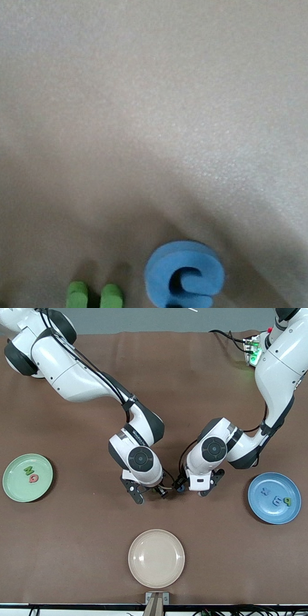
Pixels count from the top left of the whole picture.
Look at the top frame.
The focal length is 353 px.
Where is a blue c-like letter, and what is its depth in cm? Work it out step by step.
Pixel: (184, 277)
Endpoints: (144, 270), (222, 282)
Apparent span = √((222 − 144)² + (282 − 270)²) = 79 px
Actual span ≈ 3.0 cm
Depth = focal length × actual span ÷ apparent span = 353 × 3.0 ÷ 79 = 13.4 cm
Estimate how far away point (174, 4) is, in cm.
11.5
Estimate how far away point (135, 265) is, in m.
0.14
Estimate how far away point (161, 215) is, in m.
0.14
